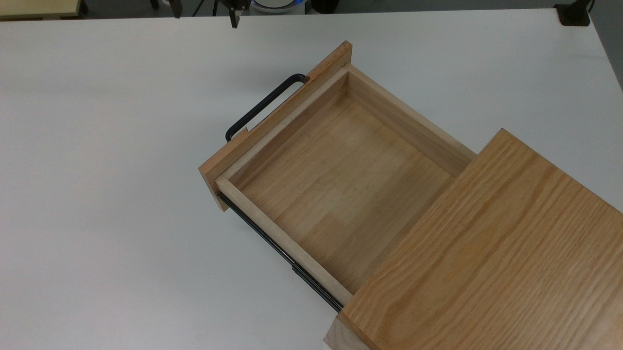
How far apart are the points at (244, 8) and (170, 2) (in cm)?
12.4
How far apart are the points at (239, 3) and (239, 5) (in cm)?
0.4
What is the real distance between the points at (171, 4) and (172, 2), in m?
0.005
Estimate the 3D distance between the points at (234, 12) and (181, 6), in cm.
9.6
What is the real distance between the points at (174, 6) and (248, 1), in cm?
12.0
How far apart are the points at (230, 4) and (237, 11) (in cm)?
1.8
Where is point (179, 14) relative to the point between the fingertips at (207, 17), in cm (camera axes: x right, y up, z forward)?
-4.3, 0.4, -0.3
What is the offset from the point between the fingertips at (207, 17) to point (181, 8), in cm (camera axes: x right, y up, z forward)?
-4.1, 1.5, -0.3
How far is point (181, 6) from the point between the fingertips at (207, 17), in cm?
4.4
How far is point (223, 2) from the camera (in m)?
0.63
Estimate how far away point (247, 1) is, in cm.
63.8
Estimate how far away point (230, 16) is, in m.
0.66
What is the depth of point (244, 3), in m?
0.63
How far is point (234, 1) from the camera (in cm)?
64.0
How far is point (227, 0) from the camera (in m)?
0.63
